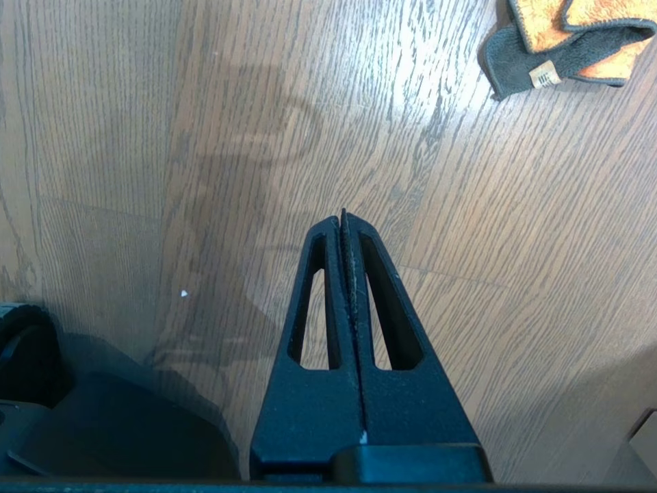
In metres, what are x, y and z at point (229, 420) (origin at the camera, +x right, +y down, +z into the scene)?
(-0.130, 0.226, 0.564)

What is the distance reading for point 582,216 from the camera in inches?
17.70

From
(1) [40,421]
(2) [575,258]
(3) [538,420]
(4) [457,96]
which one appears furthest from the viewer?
(3) [538,420]

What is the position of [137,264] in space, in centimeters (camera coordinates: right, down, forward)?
(-21.2, 1.9, 47.1)

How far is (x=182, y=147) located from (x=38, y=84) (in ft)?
0.463

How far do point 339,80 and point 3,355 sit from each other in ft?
1.367

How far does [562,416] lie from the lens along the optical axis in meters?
0.556

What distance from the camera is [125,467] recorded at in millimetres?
365

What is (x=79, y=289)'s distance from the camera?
483 millimetres

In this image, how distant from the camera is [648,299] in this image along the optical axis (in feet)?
1.599

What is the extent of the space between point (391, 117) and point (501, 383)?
34.4 centimetres

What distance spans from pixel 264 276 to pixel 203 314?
3.48 inches

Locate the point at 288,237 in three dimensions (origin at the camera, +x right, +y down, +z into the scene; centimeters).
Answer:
(-4.4, -1.0, 46.6)

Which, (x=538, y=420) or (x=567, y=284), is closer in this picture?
(x=567, y=284)

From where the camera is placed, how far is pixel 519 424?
562mm

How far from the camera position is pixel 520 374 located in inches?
20.92

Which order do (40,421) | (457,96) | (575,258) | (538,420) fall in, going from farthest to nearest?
(538,420) > (575,258) > (457,96) > (40,421)

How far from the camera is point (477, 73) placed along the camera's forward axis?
398mm

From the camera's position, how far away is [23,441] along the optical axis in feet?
0.993

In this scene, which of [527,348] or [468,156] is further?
[527,348]

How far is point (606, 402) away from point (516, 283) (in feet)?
0.699

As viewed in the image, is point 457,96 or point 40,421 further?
point 457,96

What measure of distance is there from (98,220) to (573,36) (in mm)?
465
